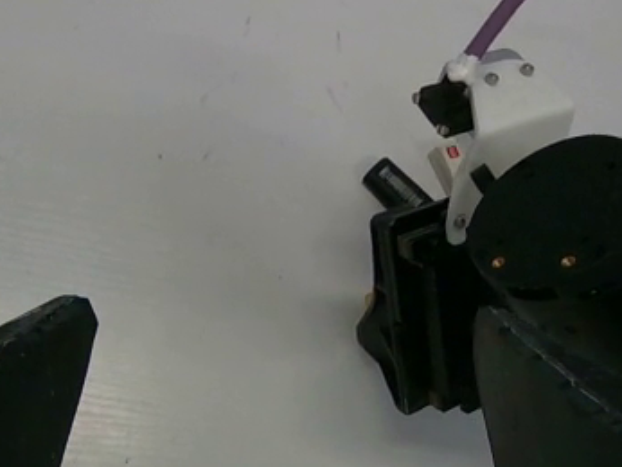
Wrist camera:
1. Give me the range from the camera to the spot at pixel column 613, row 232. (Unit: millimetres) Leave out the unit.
181
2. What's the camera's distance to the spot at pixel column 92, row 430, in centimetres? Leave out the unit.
36.2
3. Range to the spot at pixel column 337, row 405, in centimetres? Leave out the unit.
40.3
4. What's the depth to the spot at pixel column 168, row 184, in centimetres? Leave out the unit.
41.8
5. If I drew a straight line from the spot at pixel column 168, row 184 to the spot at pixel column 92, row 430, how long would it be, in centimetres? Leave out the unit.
14.5
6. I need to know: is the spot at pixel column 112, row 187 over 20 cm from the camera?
Yes
